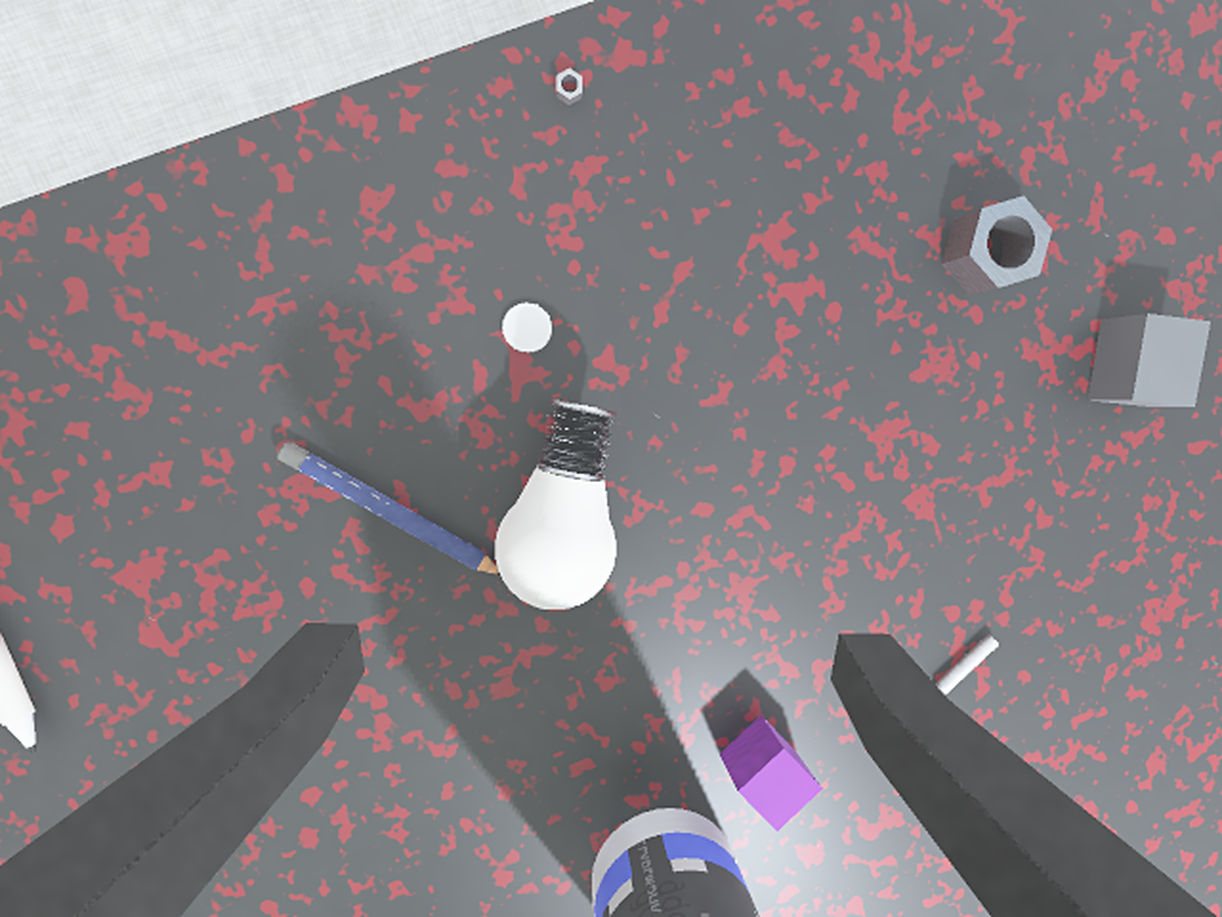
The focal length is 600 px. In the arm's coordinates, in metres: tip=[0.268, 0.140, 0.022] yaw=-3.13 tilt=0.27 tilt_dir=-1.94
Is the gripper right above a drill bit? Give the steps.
Drill bit: pixel (967, 663)
Going straight down, the gripper lands at: (573, 536)
Offset right in the picture ≈ 0.181 m
Offset up in the picture ≈ -0.069 m
Picture right, in the arm's axes = (cos(yaw), sin(yaw)) = (cos(-3.13), sin(-3.13)) = (-1.000, -0.012)
Picture up, in the arm's axes = (-sin(yaw), cos(yaw)) = (0.012, -1.000)
Move = offset right × picture right + offset up × picture up = 0.181 × (-1.000, -0.012) + (-0.069) × (0.012, -1.000) = (-0.182, 0.067) m
Goal = tip + move = (0.268, 0.140) + (-0.182, 0.067) = (0.086, 0.207) m
Distance to move = √((-0.182)² + 0.067²) = 0.194 m
Lined up (within 0.02 m)? 0.194 ≥ 0.02, so no
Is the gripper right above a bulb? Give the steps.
Bulb: pixel (562, 516)
Going straight down, the gripper lands at: (573, 536)
Offset right in the picture ≈ -0.004 m
Offset up in the picture ≈ 0.006 m
Picture right, in the arm's axes = (cos(yaw), sin(yaw)) = (cos(-3.13), sin(-3.13)) = (-1.000, -0.012)
Picture up, in the arm's axes = (-sin(yaw), cos(yaw)) = (0.012, -1.000)
Move = offset right × picture right + offset up × picture up = -0.004 × (-1.000, -0.012) + 0.006 × (0.012, -1.000) = (0.004, -0.006) m
Goal = tip + move = (0.268, 0.140) + (0.004, -0.006) = (0.272, 0.134) m
Distance to move = √(0.004² + (-0.006)²) = 0.007 m
Lined up (within 0.02 m)? 0.007 < 0.02, so yes
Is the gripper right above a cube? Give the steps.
Cube: pixel (770, 772)
Going straight down, the gripper lands at: (573, 536)
Offset right in the picture ≈ 0.083 m
Offset up in the picture ≈ -0.102 m
Picture right, in the arm's axes = (cos(yaw), sin(yaw)) = (cos(-3.13), sin(-3.13)) = (-1.000, -0.012)
Picture up, in the arm's axes = (-sin(yaw), cos(yaw)) = (0.012, -1.000)
Move = offset right × picture right + offset up × picture up = 0.083 × (-1.000, -0.012) + (-0.102) × (0.012, -1.000) = (-0.084, 0.101) m
Goal = tip + move = (0.268, 0.140) + (-0.084, 0.101) = (0.184, 0.241) m
Distance to move = √((-0.084)² + 0.101²) = 0.131 m
Lined up (within 0.02 m)? 0.131 ≥ 0.02, so no
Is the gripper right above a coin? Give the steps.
Coin: pixel (527, 327)
Going straight down, the gripper lands at: (573, 536)
Offset right in the picture ≈ -0.017 m
Offset up in the picture ≈ 0.074 m
Picture right, in the arm's axes = (cos(yaw), sin(yaw)) = (cos(-3.13), sin(-3.13)) = (-1.000, -0.012)
Picture up, in the arm's axes = (-sin(yaw), cos(yaw)) = (0.012, -1.000)
Move = offset right × picture right + offset up × picture up = -0.017 × (-1.000, -0.012) + 0.074 × (0.012, -1.000) = (0.018, -0.074) m
Goal = tip + move = (0.268, 0.140) + (0.018, -0.074) = (0.286, 0.066) m
Distance to move = √(0.018² + (-0.074)²) = 0.076 m
Lined up (within 0.02 m)? 0.076 ≥ 0.02, so no
